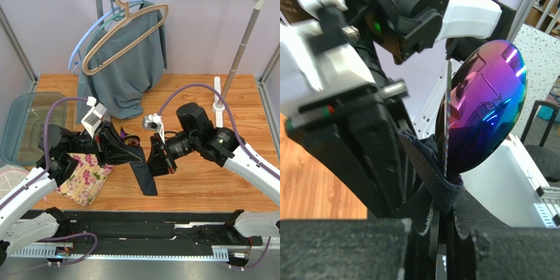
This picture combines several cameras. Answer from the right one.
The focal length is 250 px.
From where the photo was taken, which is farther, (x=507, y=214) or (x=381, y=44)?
(x=507, y=214)

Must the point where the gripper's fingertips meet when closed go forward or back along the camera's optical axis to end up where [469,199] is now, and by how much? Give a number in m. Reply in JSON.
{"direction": "back", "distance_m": 0.054}

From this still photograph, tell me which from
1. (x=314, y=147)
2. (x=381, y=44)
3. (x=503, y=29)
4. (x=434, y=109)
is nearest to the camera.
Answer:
(x=314, y=147)

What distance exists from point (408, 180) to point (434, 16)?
0.154 m

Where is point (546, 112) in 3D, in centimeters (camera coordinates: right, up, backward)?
(169.0, 36.7, -322.5)

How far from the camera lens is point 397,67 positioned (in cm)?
77.2

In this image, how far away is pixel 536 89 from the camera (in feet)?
8.189

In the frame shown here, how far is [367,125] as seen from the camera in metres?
0.153

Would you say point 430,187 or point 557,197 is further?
point 557,197

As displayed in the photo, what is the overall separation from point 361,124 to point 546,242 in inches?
5.28

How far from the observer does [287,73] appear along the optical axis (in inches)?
4.23

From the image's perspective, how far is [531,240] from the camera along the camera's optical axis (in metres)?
0.030

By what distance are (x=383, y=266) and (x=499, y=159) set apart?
35.37 inches

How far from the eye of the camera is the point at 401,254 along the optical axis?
0.104ft

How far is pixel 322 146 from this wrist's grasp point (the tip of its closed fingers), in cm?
7.4

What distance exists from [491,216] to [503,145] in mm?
937

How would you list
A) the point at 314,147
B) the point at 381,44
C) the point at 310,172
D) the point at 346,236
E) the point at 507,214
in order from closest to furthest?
1. the point at 346,236
2. the point at 314,147
3. the point at 381,44
4. the point at 310,172
5. the point at 507,214

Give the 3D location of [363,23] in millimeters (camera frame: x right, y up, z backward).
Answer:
(-48, 100, -224)

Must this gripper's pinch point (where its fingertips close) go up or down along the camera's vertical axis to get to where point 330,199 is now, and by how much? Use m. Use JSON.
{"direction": "down", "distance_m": 0.107}

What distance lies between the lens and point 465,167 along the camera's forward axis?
98 millimetres

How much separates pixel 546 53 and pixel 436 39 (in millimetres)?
2454

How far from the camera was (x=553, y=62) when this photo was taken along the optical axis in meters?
2.364

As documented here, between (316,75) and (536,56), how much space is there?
101.97 inches

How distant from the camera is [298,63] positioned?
0.108 m

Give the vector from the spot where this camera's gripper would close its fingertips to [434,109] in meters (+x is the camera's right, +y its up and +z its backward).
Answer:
(0.014, 0.079, -0.335)

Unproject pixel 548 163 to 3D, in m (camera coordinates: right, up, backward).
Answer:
(0.731, -0.136, -1.361)

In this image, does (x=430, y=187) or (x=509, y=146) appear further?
(x=509, y=146)
